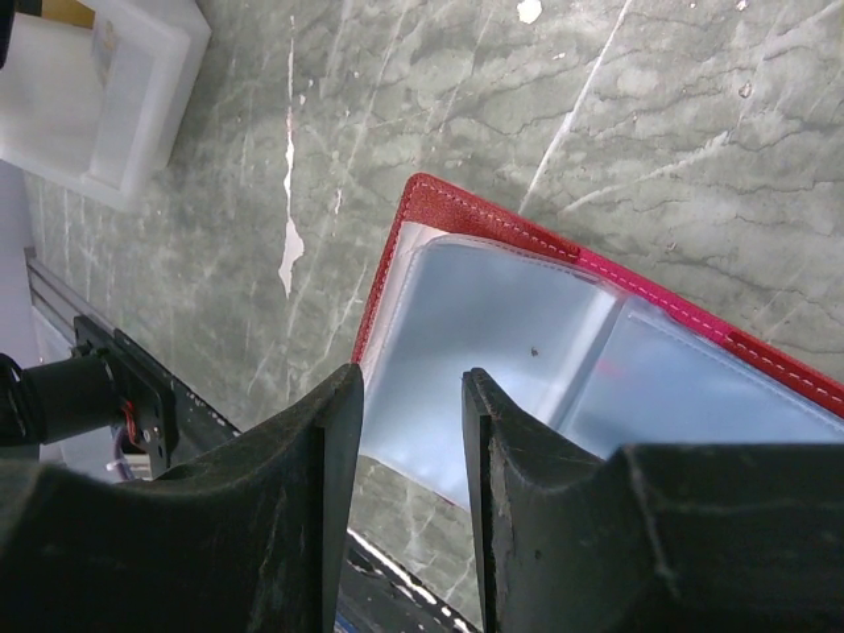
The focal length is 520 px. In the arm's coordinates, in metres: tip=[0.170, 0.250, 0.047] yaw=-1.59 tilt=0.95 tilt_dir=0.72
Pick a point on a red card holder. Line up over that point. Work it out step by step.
Red card holder: at (501, 317)
Going straight down, the gripper lands at: (458, 358)
Offset right in the picture: about 0.012 m
Offset up in the picture: about 0.014 m
Picture right, in the arm's axes = (cos(yaw), sin(yaw)) = (cos(-1.59), sin(-1.59)) = (-0.019, -1.000)
Picture up, in the arm's axes = (-sin(yaw), cos(yaw)) = (1.000, -0.019)
Move = offset right * picture right + offset up * picture up = 0.012 * (-0.019, -1.000) + 0.014 * (1.000, -0.019) = (0.014, -0.012) m
Target = tip + move = (0.170, 0.250) + (0.014, -0.012) = (0.184, 0.238) m
Distance to move = sqrt(0.014^2 + (-0.012)^2) = 0.018 m
Lined up before the move (within 0.02 m)? 0.018 < 0.02, so yes
